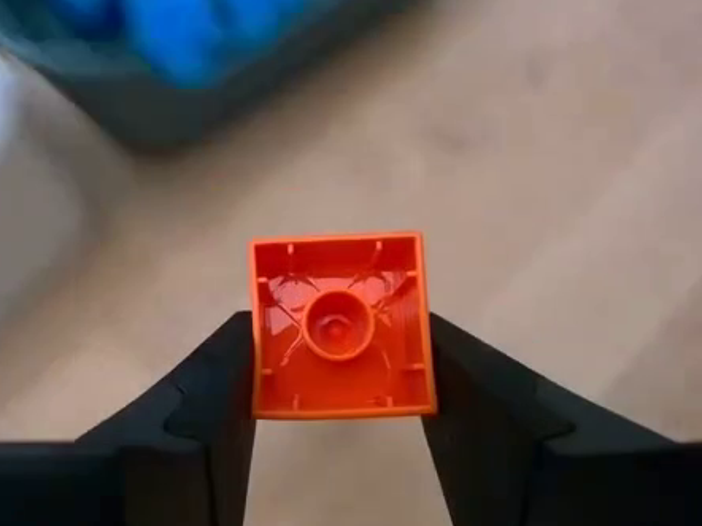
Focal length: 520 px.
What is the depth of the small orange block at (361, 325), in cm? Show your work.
Physical span ≈ 3.1 cm
Edges: (255, 330), (428, 323)
Span in the image = √((428 - 255)² + (330 - 323)²) = 173 px
Distance from the camera = focal length · physical span / span in the image = 520 · 3.1 / 173 = 9.3 cm
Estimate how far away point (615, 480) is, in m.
0.046
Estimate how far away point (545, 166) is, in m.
0.201
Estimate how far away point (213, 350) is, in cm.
8.7
